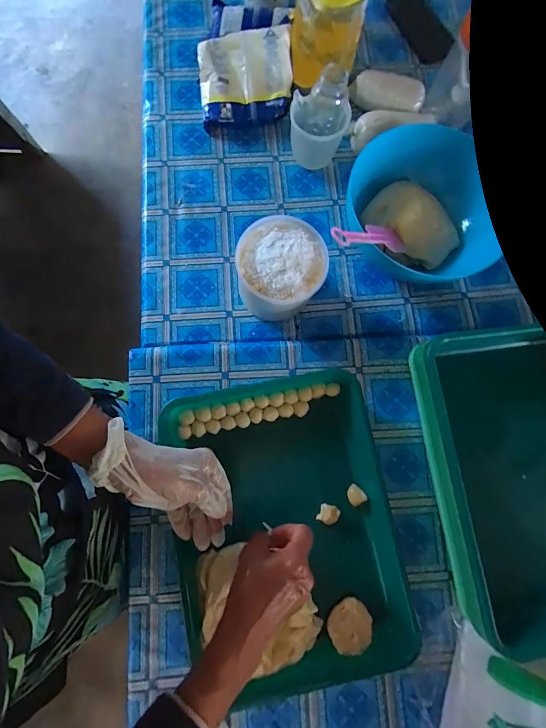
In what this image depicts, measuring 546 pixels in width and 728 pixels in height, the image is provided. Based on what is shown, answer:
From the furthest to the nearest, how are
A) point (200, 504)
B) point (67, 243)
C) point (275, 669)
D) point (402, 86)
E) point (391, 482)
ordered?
point (67, 243)
point (402, 86)
point (391, 482)
point (275, 669)
point (200, 504)

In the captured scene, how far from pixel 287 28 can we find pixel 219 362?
1.846 ft

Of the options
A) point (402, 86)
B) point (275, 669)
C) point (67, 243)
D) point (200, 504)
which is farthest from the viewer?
point (67, 243)

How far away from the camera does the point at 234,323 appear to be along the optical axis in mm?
553

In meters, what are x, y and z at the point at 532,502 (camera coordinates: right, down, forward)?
(0.323, 0.171, 0.456)

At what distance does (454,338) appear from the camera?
438 mm

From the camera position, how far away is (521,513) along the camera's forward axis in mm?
457

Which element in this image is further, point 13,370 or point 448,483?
point 448,483

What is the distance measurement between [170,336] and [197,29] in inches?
23.21

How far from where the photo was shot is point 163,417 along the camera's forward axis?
459 mm

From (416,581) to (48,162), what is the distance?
1.70 meters

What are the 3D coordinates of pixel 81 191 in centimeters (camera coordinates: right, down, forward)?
(-74.7, -67.4, 127.3)

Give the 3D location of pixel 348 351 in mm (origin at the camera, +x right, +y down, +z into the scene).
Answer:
(111, -21, 519)

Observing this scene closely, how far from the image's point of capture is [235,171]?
0.59m

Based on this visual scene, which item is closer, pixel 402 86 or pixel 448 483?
pixel 448 483

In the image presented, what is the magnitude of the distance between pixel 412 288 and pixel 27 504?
56.8 centimetres

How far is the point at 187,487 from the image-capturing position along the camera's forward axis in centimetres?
33.9

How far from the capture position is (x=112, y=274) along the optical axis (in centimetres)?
122.2

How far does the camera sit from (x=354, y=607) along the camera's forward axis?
0.46m

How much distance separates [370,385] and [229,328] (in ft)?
0.76

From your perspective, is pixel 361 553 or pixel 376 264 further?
pixel 376 264

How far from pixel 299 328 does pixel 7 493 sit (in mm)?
431

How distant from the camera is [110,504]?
1.312 ft
